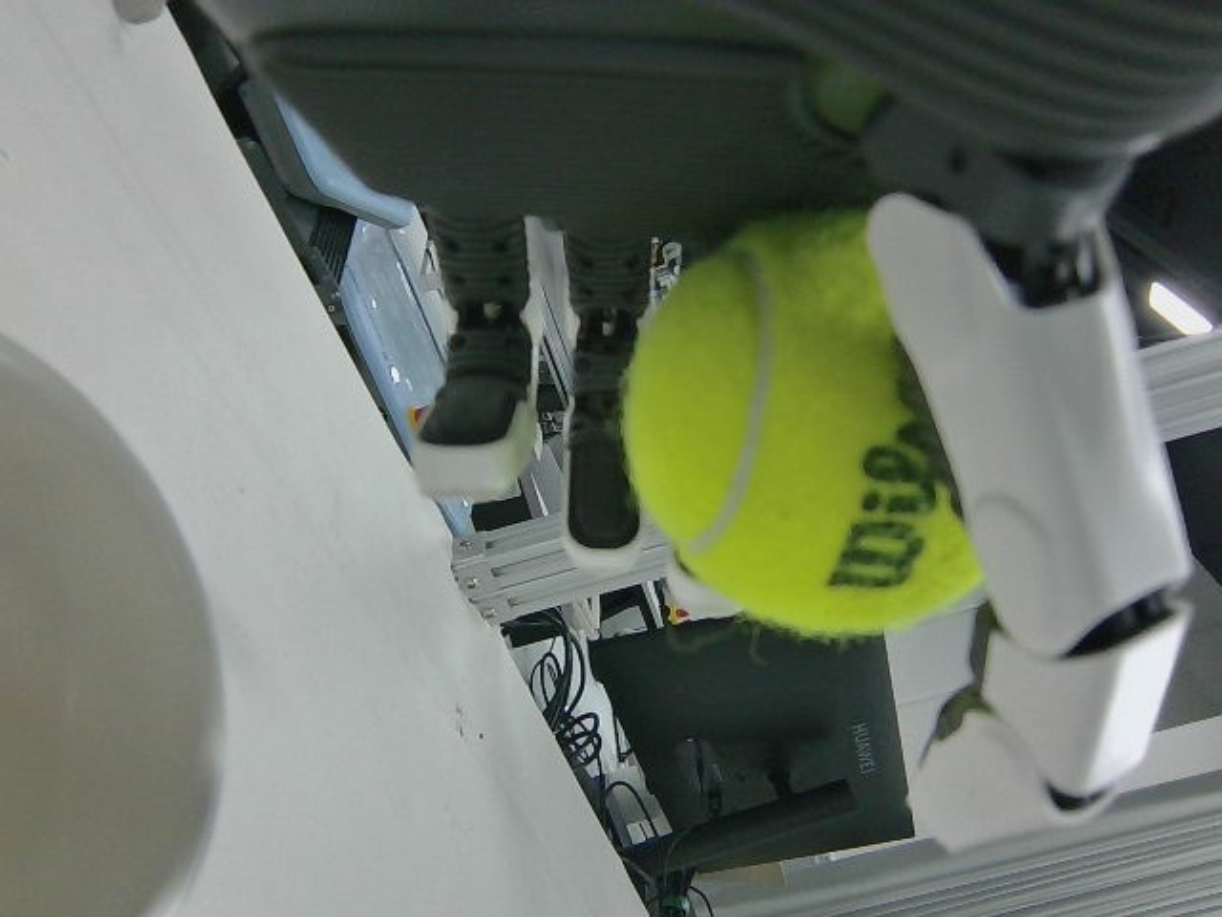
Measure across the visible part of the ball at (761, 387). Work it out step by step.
Physical span ≈ 5.3 cm
Endpoints: (717, 250), (843, 637)
Span in pixels = √((843 - 717)² + (637 - 250)²) = 407 px
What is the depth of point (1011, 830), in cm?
9.7
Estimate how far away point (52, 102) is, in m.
0.315
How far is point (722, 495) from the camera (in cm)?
10.9
